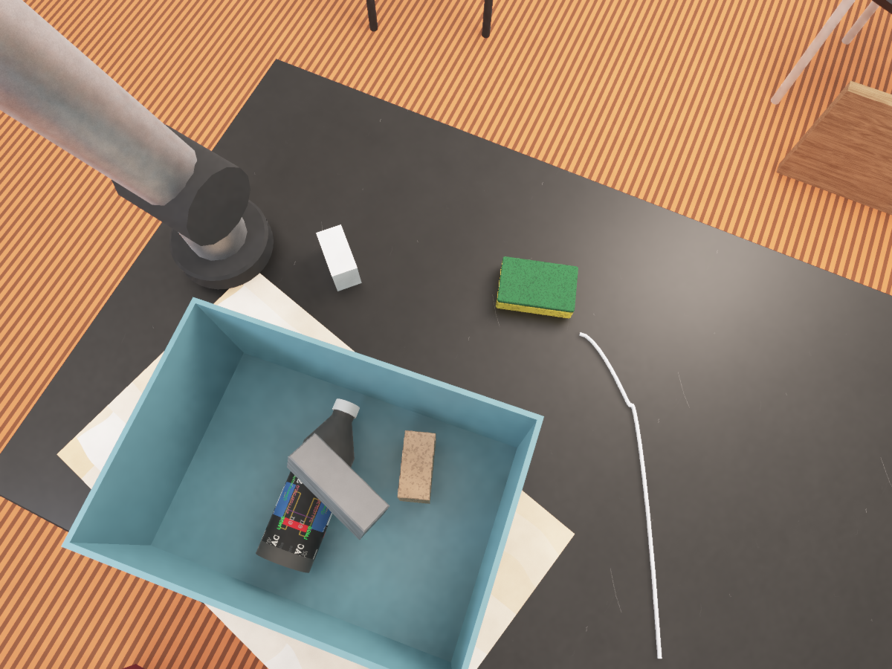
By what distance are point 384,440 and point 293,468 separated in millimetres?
134

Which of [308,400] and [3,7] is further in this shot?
[308,400]

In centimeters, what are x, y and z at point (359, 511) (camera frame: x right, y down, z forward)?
(-8.9, 18.1, 63.7)

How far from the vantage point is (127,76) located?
6.661ft

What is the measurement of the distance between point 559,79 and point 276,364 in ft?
5.351

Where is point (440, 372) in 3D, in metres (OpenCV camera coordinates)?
(-0.007, 0.048, 0.798)

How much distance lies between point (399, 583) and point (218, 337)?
350mm

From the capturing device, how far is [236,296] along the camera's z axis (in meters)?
0.829

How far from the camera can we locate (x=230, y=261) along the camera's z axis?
2.652 ft

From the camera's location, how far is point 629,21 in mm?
2124

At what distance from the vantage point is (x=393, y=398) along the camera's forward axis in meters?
0.744

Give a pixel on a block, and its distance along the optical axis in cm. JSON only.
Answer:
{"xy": [337, 485], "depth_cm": 64.4}

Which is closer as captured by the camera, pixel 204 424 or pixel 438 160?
pixel 204 424

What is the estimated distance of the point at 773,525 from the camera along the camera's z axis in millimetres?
737

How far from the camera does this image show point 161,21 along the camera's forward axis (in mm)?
2109

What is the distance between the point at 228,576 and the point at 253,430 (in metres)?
0.168

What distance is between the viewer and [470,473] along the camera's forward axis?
751 mm

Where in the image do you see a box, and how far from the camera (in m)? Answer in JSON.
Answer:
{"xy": [417, 467], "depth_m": 0.702}

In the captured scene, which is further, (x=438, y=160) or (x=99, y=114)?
(x=438, y=160)
